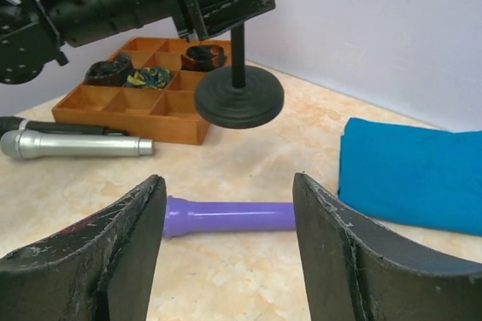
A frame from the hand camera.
To center on the purple microphone at x=192, y=216, the arm must translate left.
For the fingertips to be even with the purple microphone at x=192, y=216, the arm must advance 4.9 inches.
